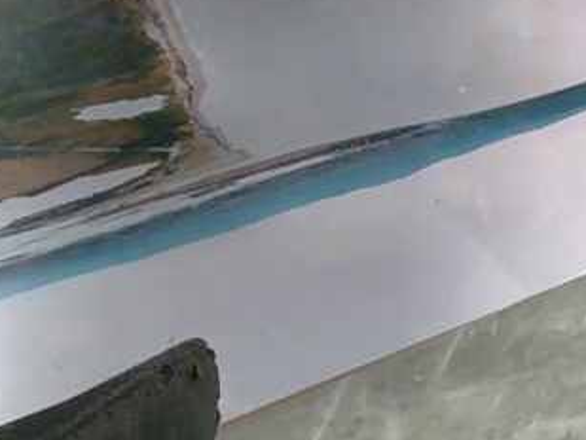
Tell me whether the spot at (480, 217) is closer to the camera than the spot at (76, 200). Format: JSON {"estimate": false}
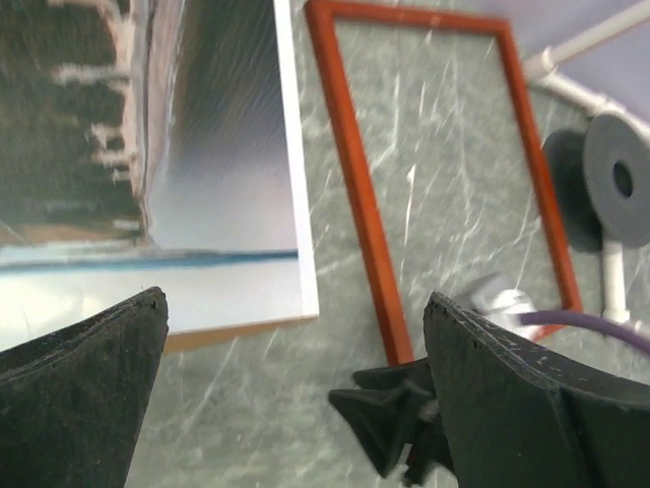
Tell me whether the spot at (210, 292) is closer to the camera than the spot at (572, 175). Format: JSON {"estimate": true}
